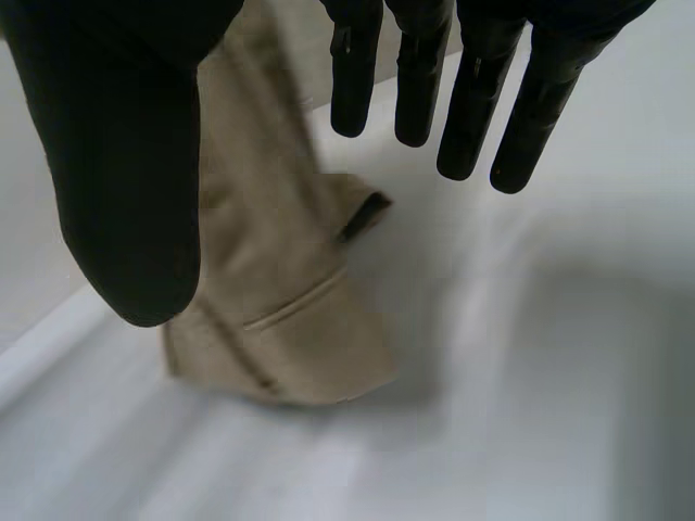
When you look at this picture and think about how far things are from the camera, which would you say is nearer, the point at (x=324, y=117) or the point at (x=318, y=91)?

The point at (x=324, y=117).

In the actual world, the point at (x=294, y=40) is how far from the point at (x=324, y=117) in centimetres? A rough figure will do.

My estimate is 20 centimetres.

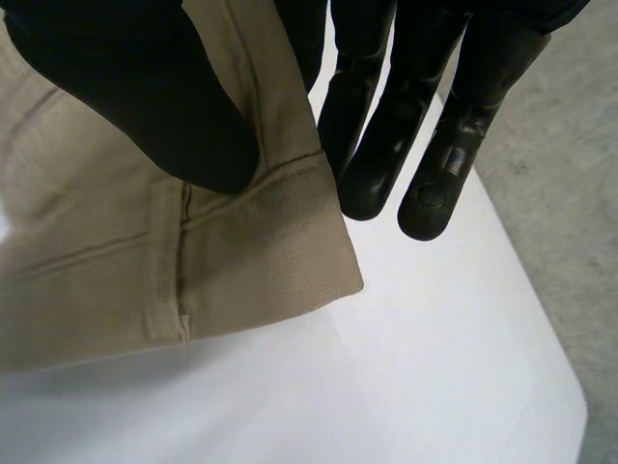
In the actual world, the point at (x=536, y=204) is how far from the point at (x=615, y=164) in centimetres? A rough figure will do.

My estimate is 13 centimetres.

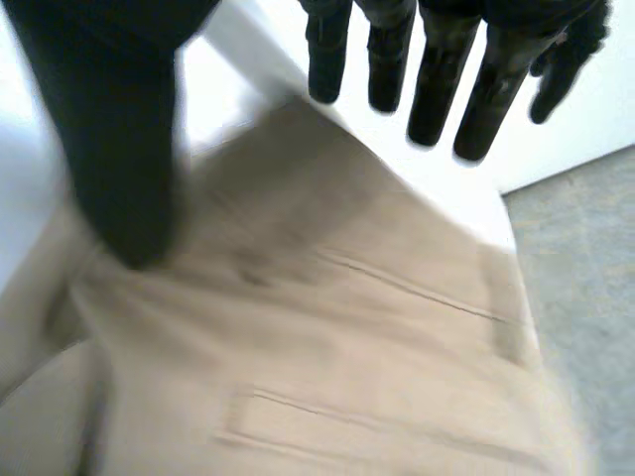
In the actual world, the point at (x=558, y=284) is how far from the point at (x=590, y=334) in centimetres? A rough figure will do.

My estimate is 11 centimetres.

